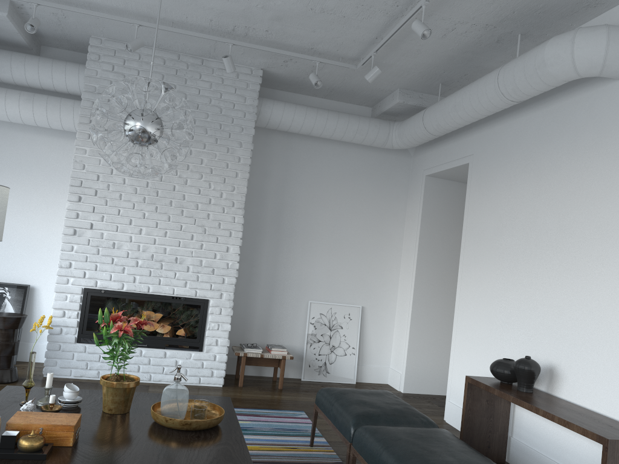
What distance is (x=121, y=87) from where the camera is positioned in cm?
513

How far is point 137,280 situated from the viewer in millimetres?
5118

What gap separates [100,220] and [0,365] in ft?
4.90

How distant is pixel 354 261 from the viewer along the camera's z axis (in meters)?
6.26

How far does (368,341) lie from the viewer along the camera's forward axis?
627 centimetres

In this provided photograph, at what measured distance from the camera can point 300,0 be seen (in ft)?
12.9

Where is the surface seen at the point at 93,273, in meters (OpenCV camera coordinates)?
(-2.02, 0.39, 5.03)

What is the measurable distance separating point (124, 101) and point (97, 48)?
283cm

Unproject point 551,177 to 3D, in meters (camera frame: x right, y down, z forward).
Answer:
(1.78, -0.40, 3.95)

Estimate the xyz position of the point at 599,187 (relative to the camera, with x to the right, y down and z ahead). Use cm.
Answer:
(188, -29, 348)

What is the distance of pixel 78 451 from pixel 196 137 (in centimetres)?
353

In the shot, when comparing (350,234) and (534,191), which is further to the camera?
(350,234)

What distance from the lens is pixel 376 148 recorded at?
6.37 metres

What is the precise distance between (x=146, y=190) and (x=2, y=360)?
1.93m

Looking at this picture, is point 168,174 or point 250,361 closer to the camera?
point 168,174

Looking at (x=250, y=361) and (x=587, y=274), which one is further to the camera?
(x=250, y=361)

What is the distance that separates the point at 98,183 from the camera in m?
5.06

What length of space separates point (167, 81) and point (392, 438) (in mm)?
3989

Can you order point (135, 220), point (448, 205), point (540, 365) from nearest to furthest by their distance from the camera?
point (540, 365), point (135, 220), point (448, 205)

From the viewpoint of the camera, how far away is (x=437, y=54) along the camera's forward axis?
462 centimetres

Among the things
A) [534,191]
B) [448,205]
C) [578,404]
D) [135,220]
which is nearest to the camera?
[578,404]

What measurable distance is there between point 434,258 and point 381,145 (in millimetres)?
1406

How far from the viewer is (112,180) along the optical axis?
16.7 ft
